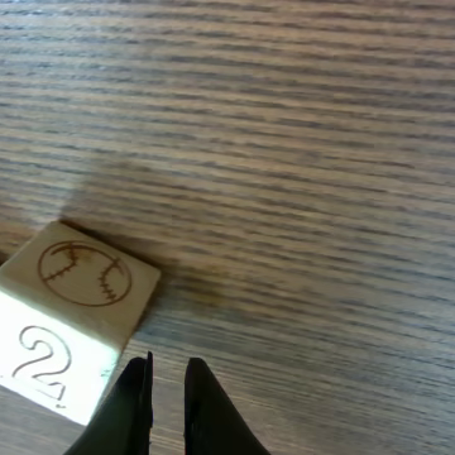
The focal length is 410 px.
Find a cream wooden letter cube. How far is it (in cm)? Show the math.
Pixel: (66, 292)
Opposite edges: (18, 392), (93, 240)
Apparent size = √((93 − 18)² + (392 − 240)²) = 169 px
Actual size ≈ 3.8 cm
Distance from the camera = focal length × actual size / apparent size = 410 × 3.8 / 169 = 9.2 cm
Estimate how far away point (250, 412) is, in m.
0.120
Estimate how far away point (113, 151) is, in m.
0.091
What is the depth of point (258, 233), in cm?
9.2
